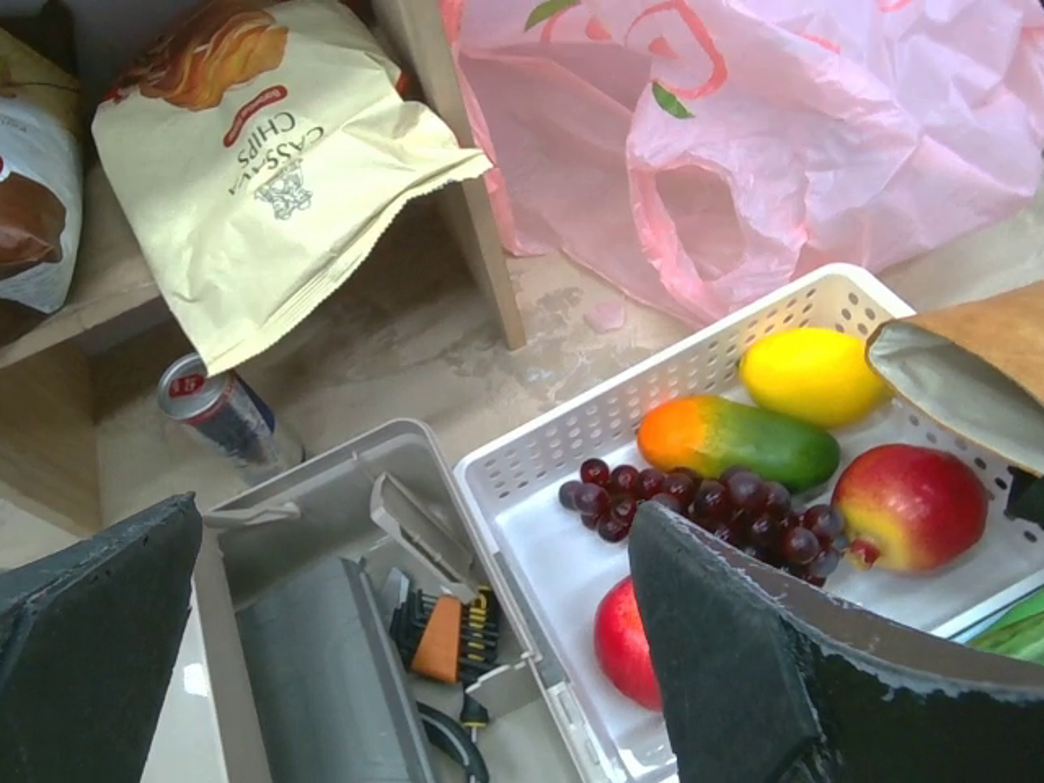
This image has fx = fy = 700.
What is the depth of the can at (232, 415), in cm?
46.0
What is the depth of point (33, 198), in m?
0.329
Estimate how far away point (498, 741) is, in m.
0.425
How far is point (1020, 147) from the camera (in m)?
0.416
